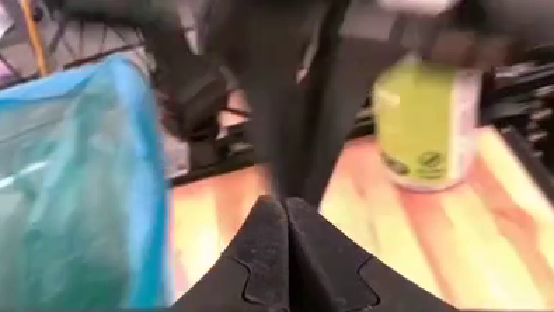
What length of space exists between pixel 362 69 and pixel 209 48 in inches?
2.01

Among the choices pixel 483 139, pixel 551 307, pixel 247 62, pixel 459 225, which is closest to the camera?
pixel 247 62

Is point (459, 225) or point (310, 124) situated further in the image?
point (459, 225)

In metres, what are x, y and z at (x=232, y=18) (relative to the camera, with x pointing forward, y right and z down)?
(0.139, -0.014, -0.042)

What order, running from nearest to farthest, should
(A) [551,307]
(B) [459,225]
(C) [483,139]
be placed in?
(A) [551,307], (B) [459,225], (C) [483,139]

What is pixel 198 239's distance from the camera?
0.565 meters

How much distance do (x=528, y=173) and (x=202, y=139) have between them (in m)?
0.394

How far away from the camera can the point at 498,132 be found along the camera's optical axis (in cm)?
57.2

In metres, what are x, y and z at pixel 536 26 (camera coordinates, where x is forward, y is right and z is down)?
(0.166, 0.092, -0.046)

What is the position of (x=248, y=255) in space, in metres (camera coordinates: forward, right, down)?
(0.075, -0.005, 0.016)

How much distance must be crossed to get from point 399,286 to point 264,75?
0.093 meters

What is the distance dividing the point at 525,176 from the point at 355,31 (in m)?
0.451

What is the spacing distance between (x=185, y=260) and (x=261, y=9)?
45.5 centimetres

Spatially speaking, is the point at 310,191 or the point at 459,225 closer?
the point at 310,191

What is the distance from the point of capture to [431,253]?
0.483 meters

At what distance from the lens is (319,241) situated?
0.081m

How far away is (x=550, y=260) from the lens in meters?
0.450

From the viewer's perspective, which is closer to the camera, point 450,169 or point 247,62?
point 247,62

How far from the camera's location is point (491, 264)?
46.0cm

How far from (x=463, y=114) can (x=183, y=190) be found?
36.9 cm

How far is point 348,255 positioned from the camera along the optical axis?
3.03 inches

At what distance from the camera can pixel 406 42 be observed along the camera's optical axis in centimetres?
15.3

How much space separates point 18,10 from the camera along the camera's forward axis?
2.116 meters
